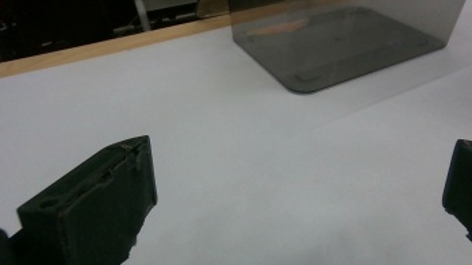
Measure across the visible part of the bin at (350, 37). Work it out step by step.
Physical size ≈ 25.2 cm
Opposite edges: (233, 34), (451, 34)
Size in the image = 451 − 233 = 218 px
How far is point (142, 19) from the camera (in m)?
1.51
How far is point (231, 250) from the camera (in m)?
0.17
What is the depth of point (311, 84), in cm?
27.7
